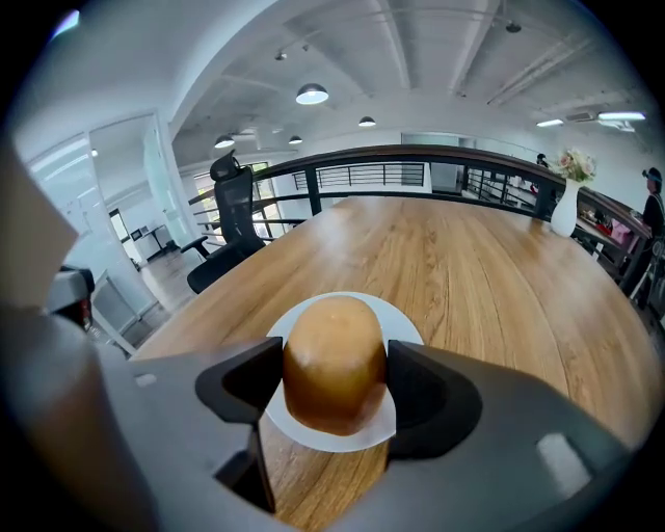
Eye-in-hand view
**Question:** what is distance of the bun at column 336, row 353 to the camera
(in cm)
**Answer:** The depth is 7 centimetres.

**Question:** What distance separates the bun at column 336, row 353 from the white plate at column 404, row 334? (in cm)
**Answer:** It's about 10 centimetres.

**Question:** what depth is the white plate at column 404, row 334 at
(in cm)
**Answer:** 14 centimetres.

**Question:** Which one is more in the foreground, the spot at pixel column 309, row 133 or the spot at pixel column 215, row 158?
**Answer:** The spot at pixel column 215, row 158 is the nearer one.

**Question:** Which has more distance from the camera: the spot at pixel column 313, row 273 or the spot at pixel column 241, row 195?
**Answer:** I think the spot at pixel column 241, row 195.

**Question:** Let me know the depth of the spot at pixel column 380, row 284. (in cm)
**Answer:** That's 21 centimetres.

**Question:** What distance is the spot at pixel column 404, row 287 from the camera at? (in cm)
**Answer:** I'd estimate 20 centimetres.

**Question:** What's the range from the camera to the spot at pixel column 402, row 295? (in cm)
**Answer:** 19 centimetres, roughly.

